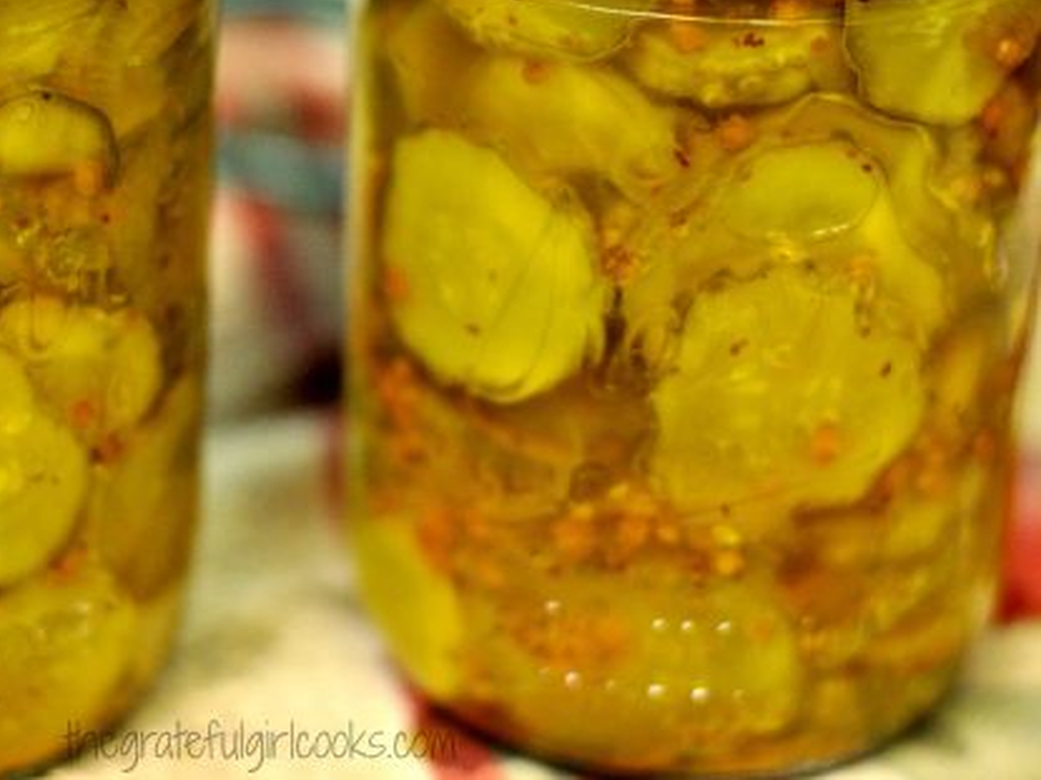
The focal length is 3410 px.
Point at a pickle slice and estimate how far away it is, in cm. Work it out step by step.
Location: (640, 665)
Endpoints: (475, 638), (803, 673)
Size in pixels = √((803 - 475)² + (673 - 638)²) = 330 px
Actual size ≈ 4.0 cm
Depth = focal length · actual size / size in pixels = 3410 · 4.0 / 330 = 41.3 cm
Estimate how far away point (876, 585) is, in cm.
40.8
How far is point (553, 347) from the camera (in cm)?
39.5
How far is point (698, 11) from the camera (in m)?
0.373
